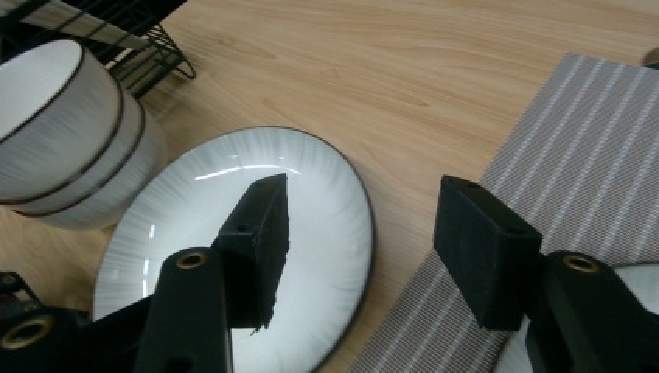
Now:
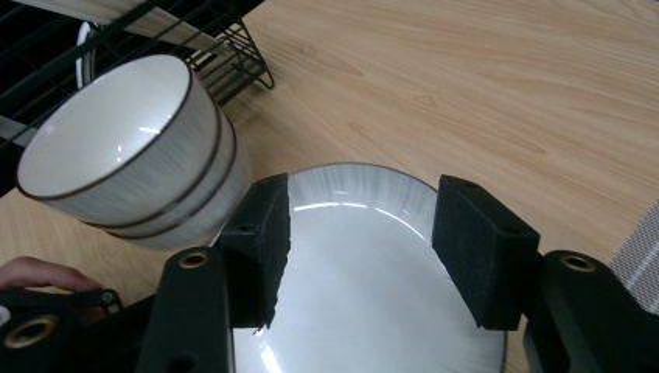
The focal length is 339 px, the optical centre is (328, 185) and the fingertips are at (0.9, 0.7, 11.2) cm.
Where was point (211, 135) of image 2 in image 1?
[113, 110]
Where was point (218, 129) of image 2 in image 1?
[120, 105]
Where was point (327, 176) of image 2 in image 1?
[233, 143]
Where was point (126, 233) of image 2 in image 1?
[35, 210]
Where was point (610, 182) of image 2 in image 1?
[476, 122]
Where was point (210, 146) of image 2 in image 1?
[112, 120]
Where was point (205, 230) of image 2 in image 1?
[120, 202]
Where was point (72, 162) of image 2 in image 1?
out of view
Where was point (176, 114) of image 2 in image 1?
[65, 85]
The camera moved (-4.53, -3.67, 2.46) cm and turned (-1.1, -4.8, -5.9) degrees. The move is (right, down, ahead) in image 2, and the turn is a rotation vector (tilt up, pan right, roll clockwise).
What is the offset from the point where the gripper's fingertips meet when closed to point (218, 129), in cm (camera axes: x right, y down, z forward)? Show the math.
In image 1: (120, 105)
Lens distortion: small
Corrected for the turn = (120, 105) rotated by (1.1, 4.8, 5.9) degrees = (165, 83)
Parallax in x = 165 − 218 = -53 px
Pixels from centre = 165 − 328 = -163 px
Depth = (focal length × move right − pixels from centre × move ahead) ÷ parallax = (339 × (-4.53) − (-163) × 2.46) ÷ (-53) = (-1535.67 − (-400.98)) ÷ (-53) = -1134.69 ÷ (-53) = 21.4 cm
Right of the camera = (x − centre x) × depth ÷ focal length = (218 − 328) × 21.4 ÷ 339 = -6.9 cm
Down from the camera = (y − centre y) × depth ÷ focal length = (129 − 185) × 21.4 ÷ 339 = -3.5 cm
Offset = (right, down, depth) − fingertips = (-6.9, -3.5, 21.4) − (0.9, 0.7, 11.2) = (-7.8, -4.2, 10.2) cm
Between the fingers? no
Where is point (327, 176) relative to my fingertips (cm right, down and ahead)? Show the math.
In image 1: (233, 143)
Lens distortion: small
Corrected for the turn = (233, 143) rotated by (1.1, 4.8, 5.9) degrees = (268, 129)
Parallax in x = 268 − 327 = -59 px
Pixels from centre = 268 − 328 = -60 px
Depth = (focal length × move right − pixels from centre × move ahead) ÷ parallax = (339 × (-4.53) − (-60) × 2.46) ÷ (-59) = (-1535.67 − (-147.6)) ÷ (-59) = -1388.07 ÷ (-59) = 23.5 cm
Right of the camera = (x − centre x) × depth ÷ focal length = (327 − 328) × 23.5 ÷ 339 = -0.1 cm
Down from the camera = (y − centre y) × depth ÷ focal length = (176 − 185) × 23.5 ÷ 339 = -0.6 cm
Offset = (right, down, depth) − fingertips = (-0.1, -0.6, 23.5) − (0.9, 0.7, 11.2) = (-1.0, -1.3, 12.3) cm
Between the fingers? no
